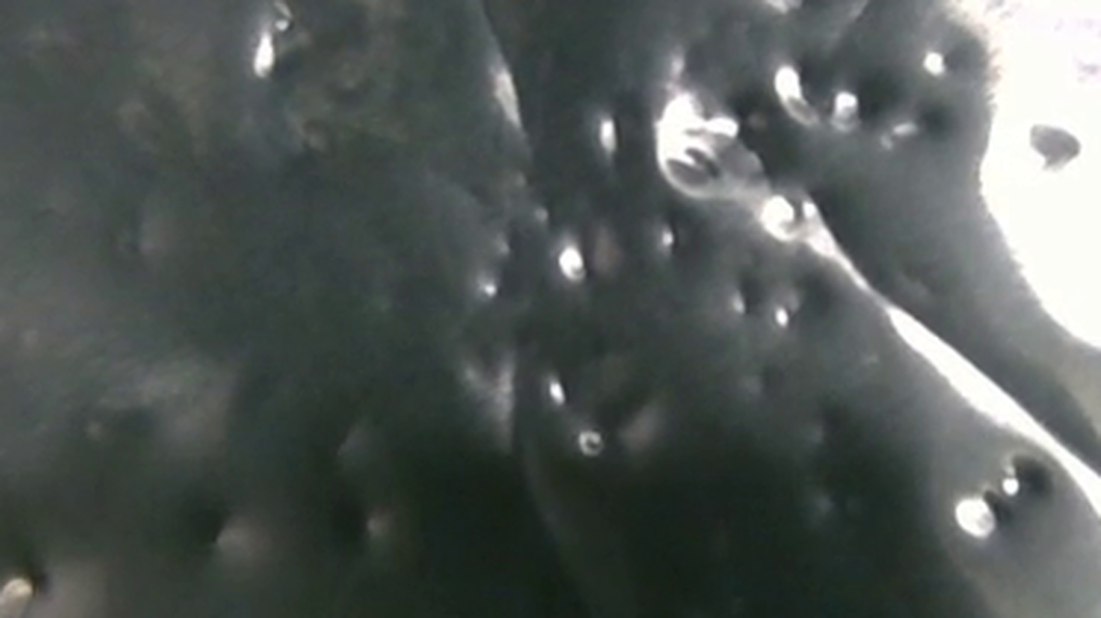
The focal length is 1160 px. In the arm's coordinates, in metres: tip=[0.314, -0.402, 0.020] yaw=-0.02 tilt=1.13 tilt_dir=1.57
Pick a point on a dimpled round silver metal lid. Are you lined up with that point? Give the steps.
Dimpled round silver metal lid: pixel (699, 335)
Where the gripper would land if lowered vertically: (700, 440)
Error right in the picture ≈ 0.004 m
Error up in the picture ≈ -0.008 m (measured parallel to the ground, though from here the point appears above the landing spot)
Picture right, in the arm's axes = (cos(yaw), sin(yaw)) = (cos(-0.02), sin(-0.02)) = (1.000, -0.020)
Picture up, in the arm's axes = (-sin(yaw), cos(yaw)) = (0.020, 1.000)
Move = error right × picture right + error up × picture up = 0.004 × (1.000, -0.020) + (-0.008) × (0.020, 1.000) = (0.004, -0.008) m
Target = tip + move = (0.314, -0.402) + (0.004, -0.008) = (0.318, -0.410) m
Length of the move = √(0.004² + (-0.008)²) = 0.009 m
Lined up (within 0.02 m)? 0.009 < 0.02, so yes
